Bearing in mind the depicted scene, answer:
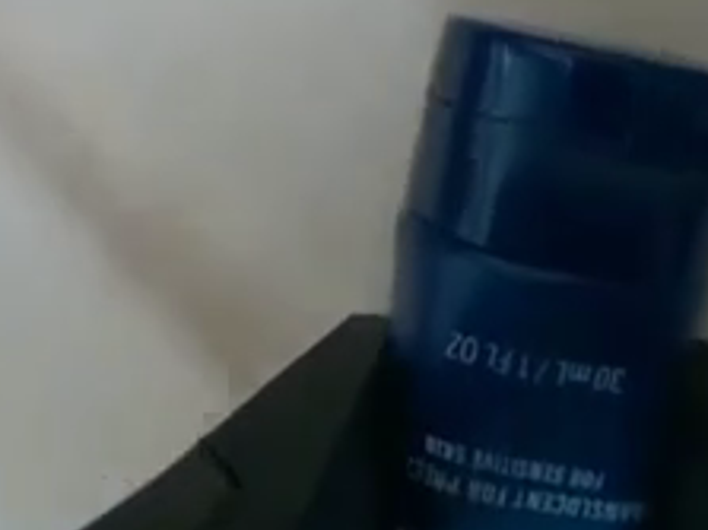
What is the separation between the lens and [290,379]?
0.090m

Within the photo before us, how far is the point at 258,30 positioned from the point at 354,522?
0.183 ft

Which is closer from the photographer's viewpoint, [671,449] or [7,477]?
[671,449]

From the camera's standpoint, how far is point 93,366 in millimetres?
121

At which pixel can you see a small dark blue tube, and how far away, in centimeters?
(550,287), 8.7 centimeters

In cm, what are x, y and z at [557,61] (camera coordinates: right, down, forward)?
(1.7, -1.7, 8.4)

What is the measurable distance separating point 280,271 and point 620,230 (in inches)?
1.69

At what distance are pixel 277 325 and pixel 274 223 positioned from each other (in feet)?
0.037

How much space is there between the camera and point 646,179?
8.5cm

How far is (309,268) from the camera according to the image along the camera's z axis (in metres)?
0.115

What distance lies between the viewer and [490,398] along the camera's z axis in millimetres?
89

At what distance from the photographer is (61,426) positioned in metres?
0.122

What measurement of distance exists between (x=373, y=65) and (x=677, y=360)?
0.147ft

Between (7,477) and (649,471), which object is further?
(7,477)

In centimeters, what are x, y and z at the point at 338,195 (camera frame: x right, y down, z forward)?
(-0.2, -0.8, 11.3)

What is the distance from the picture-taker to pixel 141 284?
0.119 m

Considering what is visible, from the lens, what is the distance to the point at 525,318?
87 millimetres

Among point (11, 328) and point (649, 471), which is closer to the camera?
point (649, 471)
